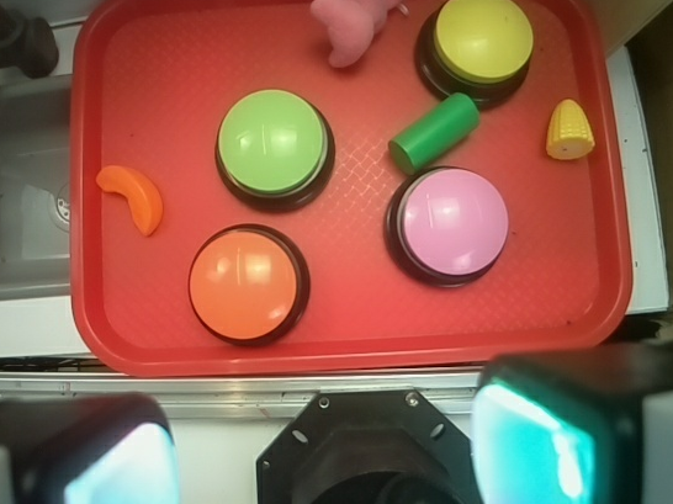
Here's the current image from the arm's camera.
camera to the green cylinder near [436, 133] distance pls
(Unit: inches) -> 11.2 inches
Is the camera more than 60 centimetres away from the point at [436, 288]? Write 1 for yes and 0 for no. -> 0
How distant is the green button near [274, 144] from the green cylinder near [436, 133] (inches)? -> 4.4 inches
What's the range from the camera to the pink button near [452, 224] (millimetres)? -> 276 millimetres
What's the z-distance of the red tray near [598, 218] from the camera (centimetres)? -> 30.6 centimetres
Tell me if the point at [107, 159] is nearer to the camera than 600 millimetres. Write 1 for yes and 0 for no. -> 1
